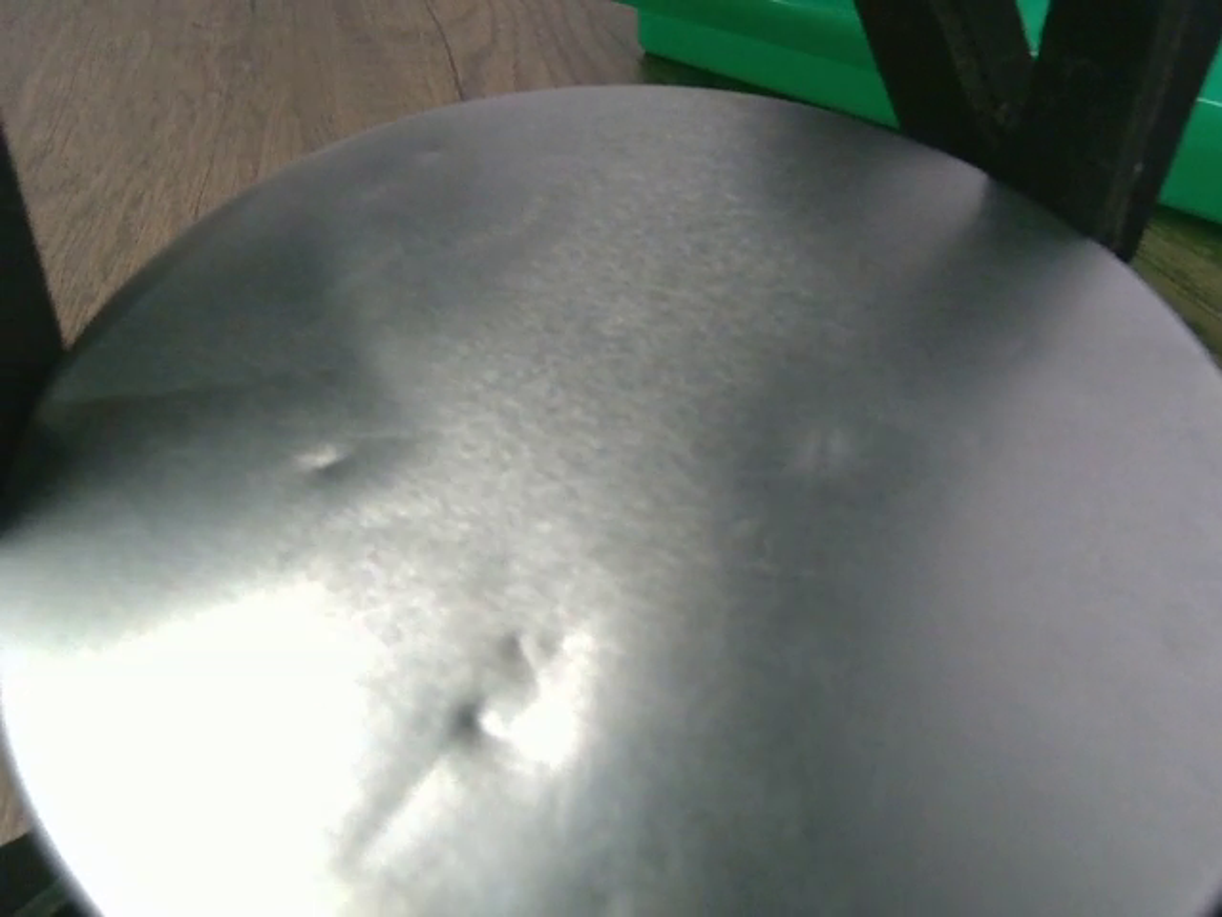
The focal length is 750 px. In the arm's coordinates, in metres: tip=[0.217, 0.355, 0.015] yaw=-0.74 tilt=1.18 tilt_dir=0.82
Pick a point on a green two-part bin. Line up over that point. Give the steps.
Green two-part bin: at (799, 48)
Going straight down, the gripper lands at: (619, 727)
Gap right in the image ≈ 0.049 m
Gap up in the image ≈ 0.185 m
Image right, in the arm's axes = (cos(yaw), sin(yaw)) = (cos(-0.74), sin(-0.74)) = (0.738, -0.674)
Image up, in the arm's axes = (-sin(yaw), cos(yaw)) = (0.674, 0.738)
Move = gap right * image right + gap up * image up = 0.049 * (0.738, -0.674) + 0.185 * (0.674, 0.738) = (0.161, 0.104) m
Target = tip + move = (0.217, 0.355) + (0.161, 0.104) = (0.378, 0.459) m
Distance to move = sqrt(0.161^2 + 0.104^2) = 0.192 m
Lined up already (within 0.02 m)? 0.192 >= 0.02, so no
